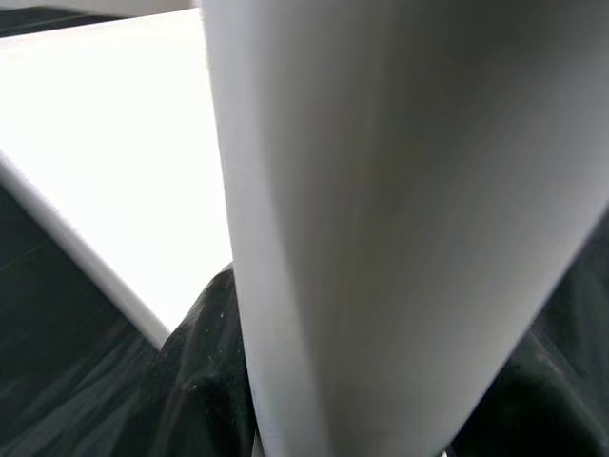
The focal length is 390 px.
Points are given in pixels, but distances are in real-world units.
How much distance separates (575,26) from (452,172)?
1.8 centimetres

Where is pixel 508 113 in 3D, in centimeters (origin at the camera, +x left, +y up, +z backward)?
(-2.3, 1.2, -4.3)

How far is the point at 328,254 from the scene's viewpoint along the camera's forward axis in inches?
2.08

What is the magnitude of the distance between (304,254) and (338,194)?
11mm

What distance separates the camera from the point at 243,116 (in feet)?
0.173

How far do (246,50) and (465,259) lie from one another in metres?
0.040

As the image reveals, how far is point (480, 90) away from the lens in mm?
41

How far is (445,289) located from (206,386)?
0.037 metres

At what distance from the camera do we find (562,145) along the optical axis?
47 mm

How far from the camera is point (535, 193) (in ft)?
0.164

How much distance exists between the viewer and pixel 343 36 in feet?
0.129

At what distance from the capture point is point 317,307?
5.7 cm

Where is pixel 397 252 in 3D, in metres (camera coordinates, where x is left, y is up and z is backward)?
(-0.012, -0.004, -0.051)

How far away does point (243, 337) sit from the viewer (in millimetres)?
62

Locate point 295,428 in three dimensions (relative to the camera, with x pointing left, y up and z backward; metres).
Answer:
(0.001, -0.032, -0.061)

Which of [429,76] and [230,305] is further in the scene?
[230,305]

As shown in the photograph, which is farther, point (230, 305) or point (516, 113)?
point (230, 305)

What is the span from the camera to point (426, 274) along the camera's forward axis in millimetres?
53

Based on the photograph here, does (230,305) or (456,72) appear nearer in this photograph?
(456,72)

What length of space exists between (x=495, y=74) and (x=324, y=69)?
18 mm
